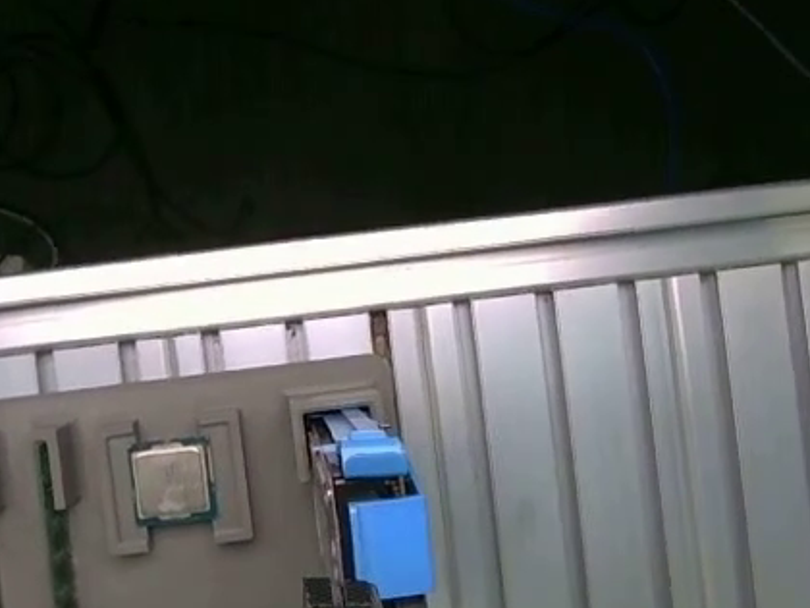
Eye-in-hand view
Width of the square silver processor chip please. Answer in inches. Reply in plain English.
Just about 1.4 in.
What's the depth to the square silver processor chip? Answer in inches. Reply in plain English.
It's about 13.4 in away.
